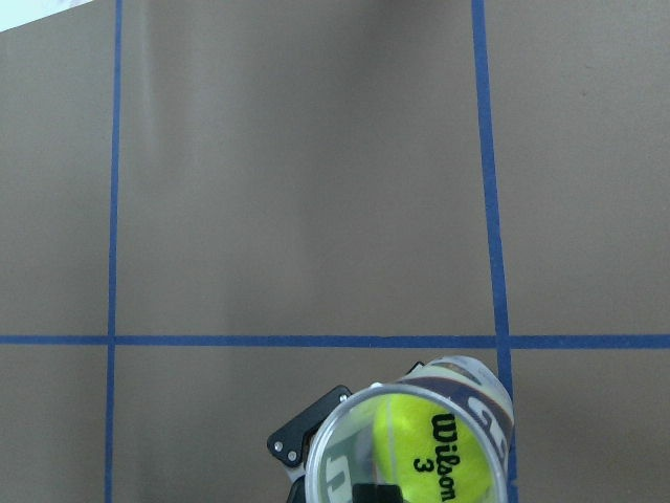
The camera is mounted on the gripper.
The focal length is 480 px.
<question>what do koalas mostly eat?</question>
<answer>eucalyptus leaves</answer>
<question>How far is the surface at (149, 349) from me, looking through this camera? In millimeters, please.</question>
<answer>Roughly 500mm</answer>
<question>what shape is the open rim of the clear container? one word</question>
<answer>round</answer>
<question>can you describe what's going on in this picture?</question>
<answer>a clear container with a wilson tennis ball inside is near the bottom of the view, with some black gripper-like parts next to it. the surface around it is a plain brownish grey, crossed by straight blue lines. most of the rest of the surface is empty, apart from a bit of something white in the top left corner.</answer>
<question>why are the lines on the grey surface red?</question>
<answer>they aren't red, the lines are blue.</answer>
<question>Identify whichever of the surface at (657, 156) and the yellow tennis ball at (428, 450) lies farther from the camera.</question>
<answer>The surface at (657, 156)</answer>
